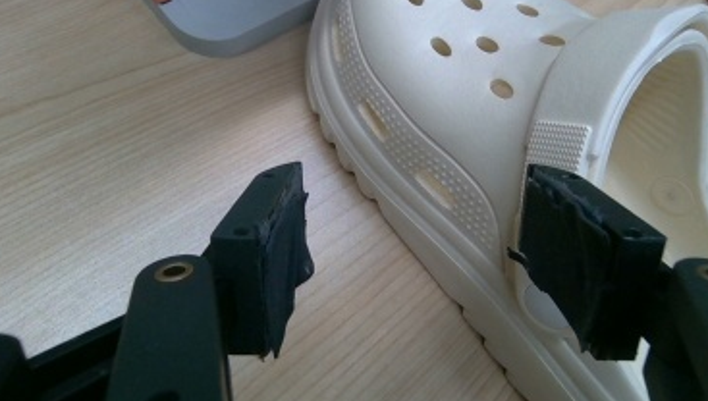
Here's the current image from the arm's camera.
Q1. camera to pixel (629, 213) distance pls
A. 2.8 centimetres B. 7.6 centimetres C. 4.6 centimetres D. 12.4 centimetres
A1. B

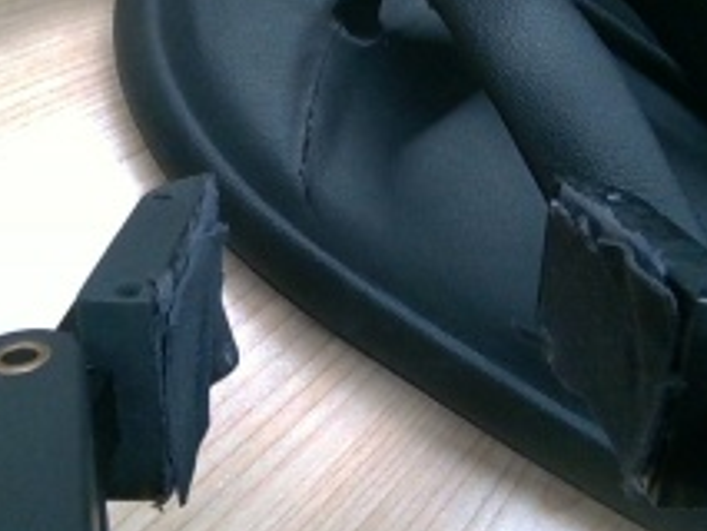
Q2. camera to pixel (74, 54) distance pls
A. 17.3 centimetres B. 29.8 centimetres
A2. A

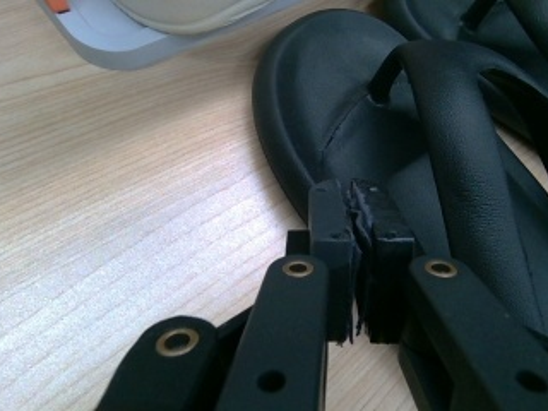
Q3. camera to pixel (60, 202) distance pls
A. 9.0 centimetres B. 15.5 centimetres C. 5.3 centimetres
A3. B

